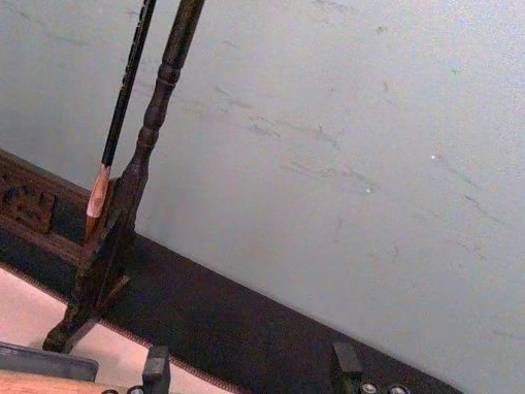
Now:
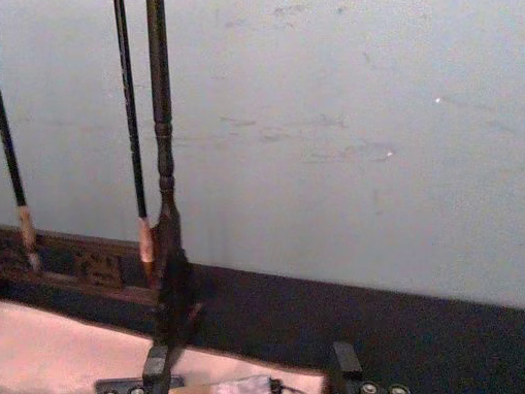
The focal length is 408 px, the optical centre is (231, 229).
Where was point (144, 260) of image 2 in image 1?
[89, 213]
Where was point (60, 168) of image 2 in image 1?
[7, 69]
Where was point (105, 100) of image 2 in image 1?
[92, 14]
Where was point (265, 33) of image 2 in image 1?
[296, 18]
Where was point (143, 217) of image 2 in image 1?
[107, 164]
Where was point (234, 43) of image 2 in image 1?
[260, 15]
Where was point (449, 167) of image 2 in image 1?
[416, 223]
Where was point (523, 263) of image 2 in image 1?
[443, 332]
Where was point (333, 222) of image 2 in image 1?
[288, 236]
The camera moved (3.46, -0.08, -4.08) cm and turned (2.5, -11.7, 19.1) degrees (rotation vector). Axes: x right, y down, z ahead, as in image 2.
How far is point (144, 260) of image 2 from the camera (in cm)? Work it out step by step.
In image 1: (89, 213)
Lens distortion: small
Corrected for the turn = (89, 213) rotated by (-2.5, 11.7, -19.1) degrees = (181, 263)
Parallax in x = 181 − 144 = 37 px
Pixels from centre = 181 − 231 = -50 px
Depth = (focal length × move right − pixels from centre × move ahead) / parallax = (408 × 3.46 − (-50) × (-4.08)) / 37 = (1411.68 − 204) / 37 = 1207.68 / 37 = 32.6 cm
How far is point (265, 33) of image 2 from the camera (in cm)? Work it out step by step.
In image 1: (296, 18)
Lens distortion: small
Corrected for the turn = (296, 18) rotated by (-2.5, 11.7, -19.1) degrees = (309, 9)
Parallax in x = 309 − 265 = 44 px
Pixels from centre = 309 − 231 = 78 px
Depth = (focal length × move right − pixels from centre × move ahead) / parallax = (408 × 3.46 − 78 × (-4.08)) / 44 = (1411.68 − (-318.24)) / 44 = 1729.92 / 44 = 39.3 cm
